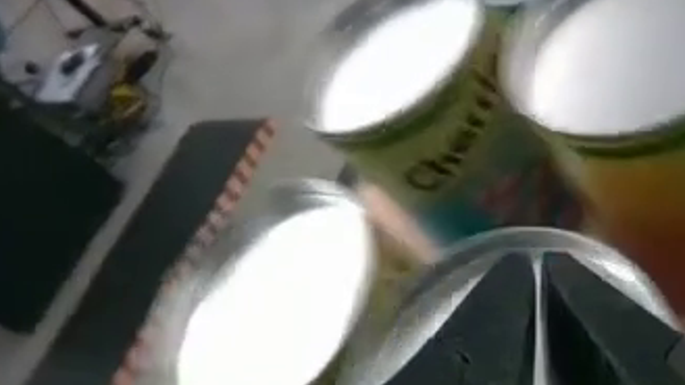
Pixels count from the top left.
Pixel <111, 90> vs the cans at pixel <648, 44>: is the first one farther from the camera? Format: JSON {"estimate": true}
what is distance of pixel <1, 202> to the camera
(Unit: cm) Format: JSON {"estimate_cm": 244.2}
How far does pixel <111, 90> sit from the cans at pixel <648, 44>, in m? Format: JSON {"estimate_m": 3.197}
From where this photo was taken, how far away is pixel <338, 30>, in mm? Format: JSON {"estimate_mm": 233}
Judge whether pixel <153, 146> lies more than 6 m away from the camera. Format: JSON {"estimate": false}
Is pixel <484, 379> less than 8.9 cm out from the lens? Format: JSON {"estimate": true}
